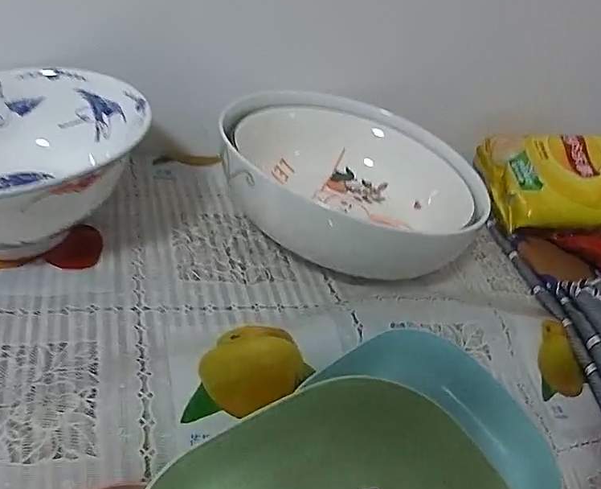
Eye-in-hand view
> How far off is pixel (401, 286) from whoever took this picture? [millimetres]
341 millimetres
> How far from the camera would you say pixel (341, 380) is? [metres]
0.182 metres
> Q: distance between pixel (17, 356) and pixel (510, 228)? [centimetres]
40.7 centimetres
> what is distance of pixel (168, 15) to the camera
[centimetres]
34.9 centimetres
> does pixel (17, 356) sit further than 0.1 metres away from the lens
yes
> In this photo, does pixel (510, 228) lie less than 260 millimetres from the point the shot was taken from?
no
